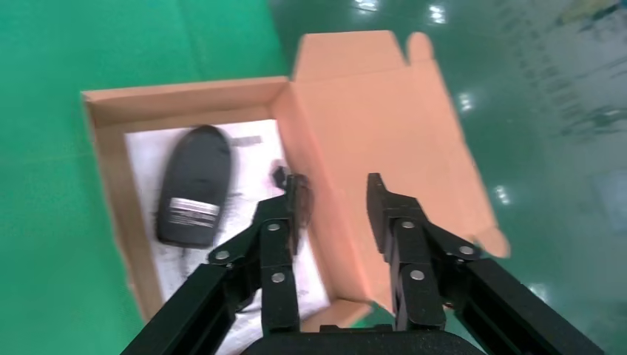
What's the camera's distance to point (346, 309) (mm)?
298
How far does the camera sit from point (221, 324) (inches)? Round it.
4
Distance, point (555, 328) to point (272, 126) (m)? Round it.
0.29
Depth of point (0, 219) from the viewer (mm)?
228
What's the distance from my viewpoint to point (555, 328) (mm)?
76
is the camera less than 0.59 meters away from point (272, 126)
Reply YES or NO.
YES
